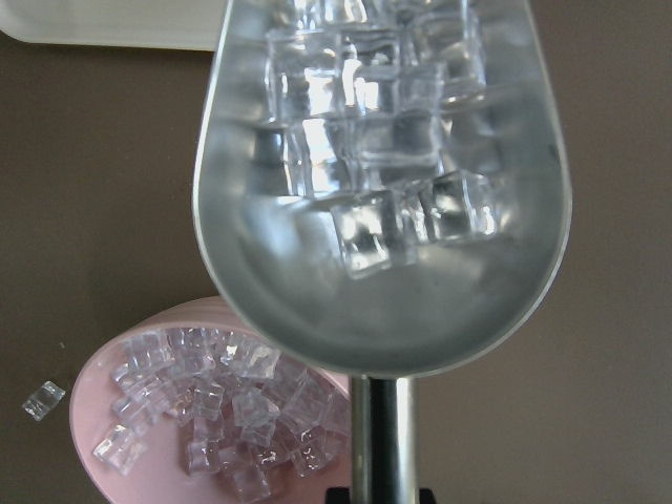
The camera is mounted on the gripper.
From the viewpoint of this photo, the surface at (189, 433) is 0.361m away.
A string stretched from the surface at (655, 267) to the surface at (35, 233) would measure 0.435m.
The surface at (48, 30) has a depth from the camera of 0.300m.
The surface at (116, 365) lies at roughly 0.292m from the camera.
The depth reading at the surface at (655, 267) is 0.302m.
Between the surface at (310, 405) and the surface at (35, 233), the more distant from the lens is the surface at (35, 233).
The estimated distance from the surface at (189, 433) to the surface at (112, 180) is 0.192m.
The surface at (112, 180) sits 0.341m from the camera.
